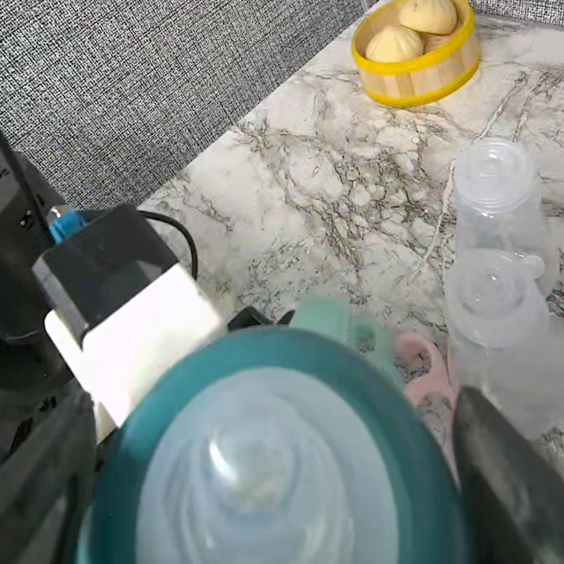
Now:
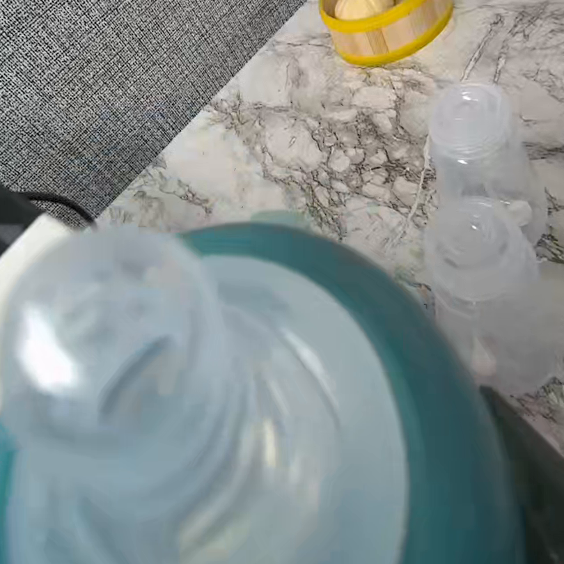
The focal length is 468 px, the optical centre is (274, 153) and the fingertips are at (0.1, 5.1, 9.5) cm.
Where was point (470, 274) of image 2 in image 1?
[486, 322]
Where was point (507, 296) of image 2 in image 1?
[519, 346]
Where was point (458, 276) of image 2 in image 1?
[475, 322]
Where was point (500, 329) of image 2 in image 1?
[508, 376]
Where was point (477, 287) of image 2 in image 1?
[492, 334]
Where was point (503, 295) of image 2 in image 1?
[514, 345]
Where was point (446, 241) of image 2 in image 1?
[466, 289]
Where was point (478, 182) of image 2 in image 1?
[495, 233]
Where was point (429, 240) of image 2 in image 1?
[449, 285]
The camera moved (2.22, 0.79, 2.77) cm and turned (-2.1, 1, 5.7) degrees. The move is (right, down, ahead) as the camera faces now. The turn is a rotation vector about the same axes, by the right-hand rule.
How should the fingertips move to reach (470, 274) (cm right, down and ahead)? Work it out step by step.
Same point in image 1: (486, 322)
Lens distortion: small
Corrected for the turn = (486, 322) rotated by (2.1, -1, -5.7) degrees = (488, 281)
Shift in x = 488 − 470 = 18 px
Pixels from centre = 488 − 274 = 214 px
Depth = (focal length × move right − pixels from centre × move ahead) ÷ shift = (468 × 2.22 − 214 × 2.77) ÷ 18 = (1038.96 − 592.78) ÷ 18 = 446.18 ÷ 18 = 24.8 cm
Right of the camera ≈ 10.4 cm
Down from the camera ≈ 6.0 cm
Offset = (right, down, depth) − fingertips = (10.4, 6.0, 24.8) − (0.1, 5.1, 9.5) = (10.3, 0.9, 15.3) cm
Between the fingers? no
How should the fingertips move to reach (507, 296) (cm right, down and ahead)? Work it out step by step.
Same point in image 1: (519, 346)
Lens distortion: small, but non-square pixels can throw off triangulation
Depth by eye ≈ 24.0 cm
Right of the camera ≈ 12.0 cm
Down from the camera ≈ 6.8 cm
Offset = (right, down, depth) − fingertips = (12.0, 6.8, 24.0) − (0.1, 5.1, 9.5) = (11.9, 1.7, 14.5) cm
Between the fingers? no
